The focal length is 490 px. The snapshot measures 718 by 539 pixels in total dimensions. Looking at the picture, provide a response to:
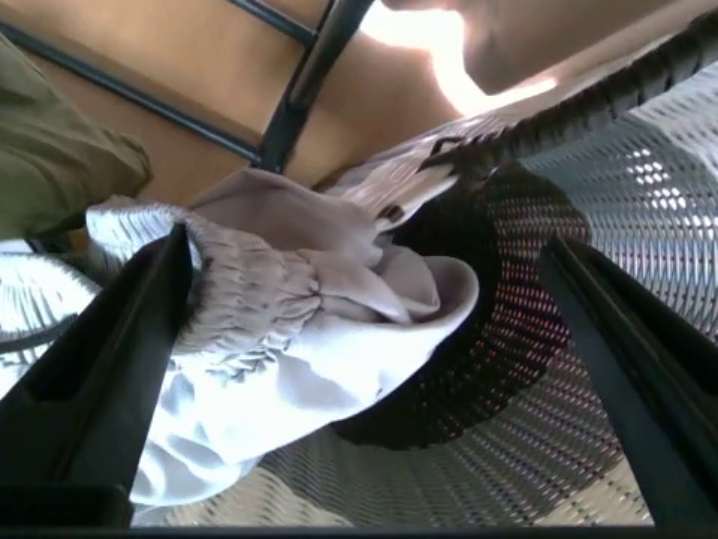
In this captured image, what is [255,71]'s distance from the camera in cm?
58.7

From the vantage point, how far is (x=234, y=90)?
0.584 meters

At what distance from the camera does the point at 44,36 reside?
519 mm

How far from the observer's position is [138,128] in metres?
0.558

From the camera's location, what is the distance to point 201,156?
0.581m

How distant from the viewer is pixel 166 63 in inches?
21.85

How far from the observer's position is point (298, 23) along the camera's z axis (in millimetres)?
606

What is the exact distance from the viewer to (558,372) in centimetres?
55.2
